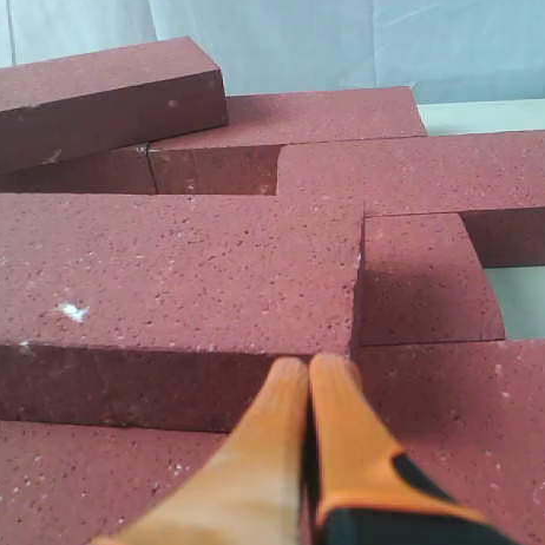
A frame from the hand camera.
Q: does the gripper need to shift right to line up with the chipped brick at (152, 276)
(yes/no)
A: No
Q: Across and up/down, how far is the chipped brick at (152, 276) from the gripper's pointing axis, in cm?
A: 7 left, then 3 down
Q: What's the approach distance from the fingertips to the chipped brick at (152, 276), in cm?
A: 14
